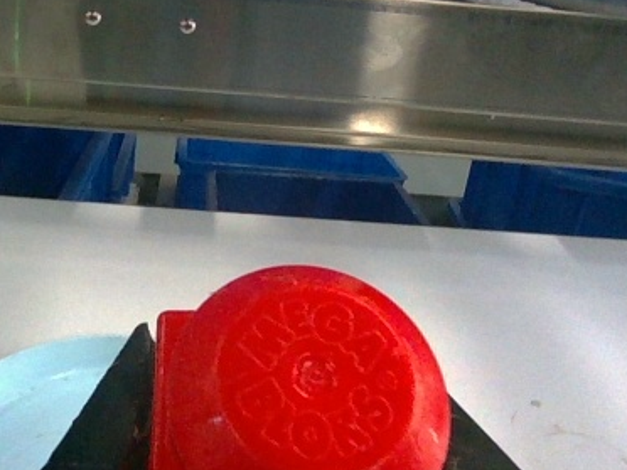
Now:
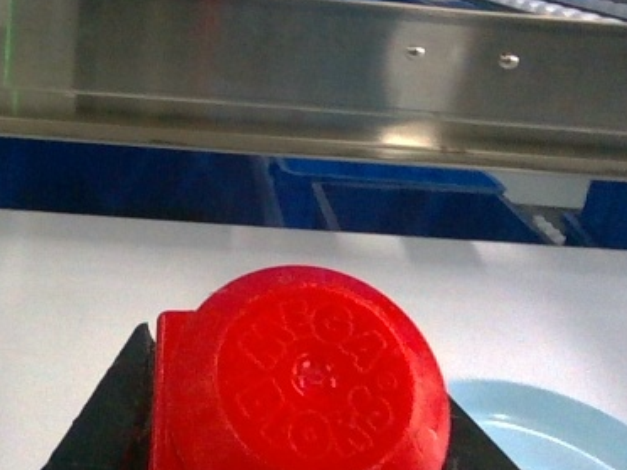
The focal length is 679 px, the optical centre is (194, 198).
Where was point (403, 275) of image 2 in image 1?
[122, 233]
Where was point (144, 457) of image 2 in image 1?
on the gripper
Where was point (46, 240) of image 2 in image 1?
out of view
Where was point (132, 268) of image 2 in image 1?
out of view
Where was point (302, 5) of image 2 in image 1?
out of view
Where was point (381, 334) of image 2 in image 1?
on the gripper
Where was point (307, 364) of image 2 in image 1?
on the gripper
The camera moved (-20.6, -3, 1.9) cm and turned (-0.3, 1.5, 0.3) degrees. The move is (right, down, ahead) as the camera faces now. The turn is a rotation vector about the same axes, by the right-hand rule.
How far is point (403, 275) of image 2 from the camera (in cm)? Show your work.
Match in image 1: (122, 233)
Lens distortion: small
With the camera's turn undone = (122, 233) rotated by (0.3, -1.5, -0.3) degrees = (104, 230)
Parallax in x = 104 - 403 = -299 px
Pixels from centre = 104 - 194 = -90 px
Depth = (focal length * move right - pixels from centre * move ahead) / parallax = (679 * (-20.6) - (-90) * 1.9) / (-299) = (-13987.4 - (-171)) / (-299) = -13816.4 / (-299) = 46.2 cm
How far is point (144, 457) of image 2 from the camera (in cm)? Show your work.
Match in image 1: it moves with the camera, so can't triangulate
Depth ≈ 7.7 cm
